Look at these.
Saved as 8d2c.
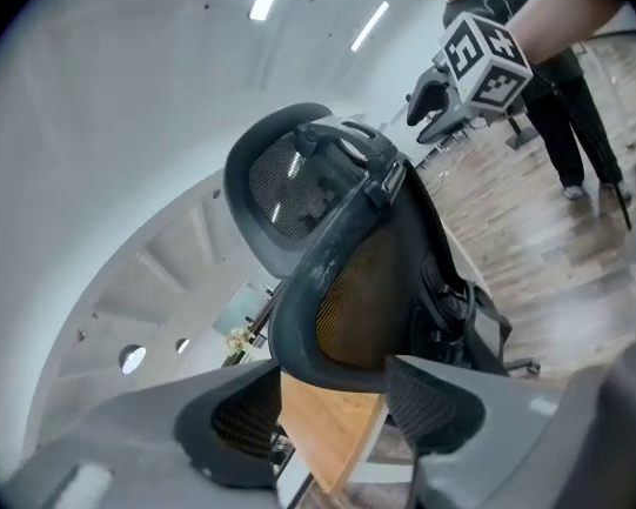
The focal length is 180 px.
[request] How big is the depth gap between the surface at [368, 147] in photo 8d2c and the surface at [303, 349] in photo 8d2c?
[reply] 3.2 cm
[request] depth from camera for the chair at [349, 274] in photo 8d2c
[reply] 22.3 cm
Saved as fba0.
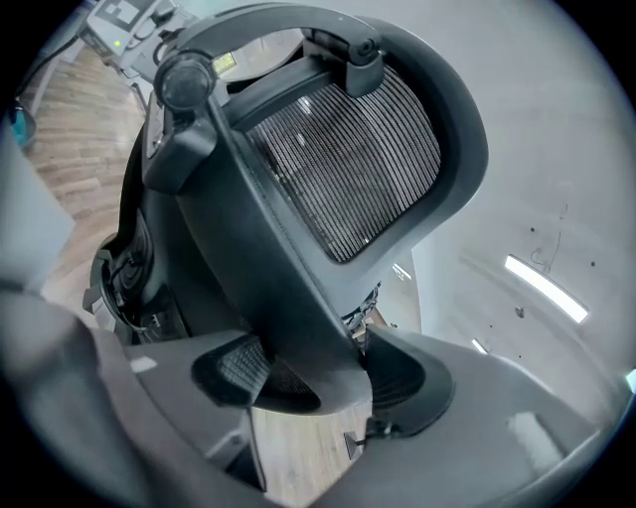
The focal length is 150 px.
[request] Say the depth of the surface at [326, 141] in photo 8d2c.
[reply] 23.1 cm
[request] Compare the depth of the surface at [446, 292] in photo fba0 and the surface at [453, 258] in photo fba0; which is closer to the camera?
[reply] The surface at [453, 258] in photo fba0
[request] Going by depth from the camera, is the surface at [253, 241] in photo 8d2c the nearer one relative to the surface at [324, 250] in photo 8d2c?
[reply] No
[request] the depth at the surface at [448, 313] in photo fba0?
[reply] 324.9 cm
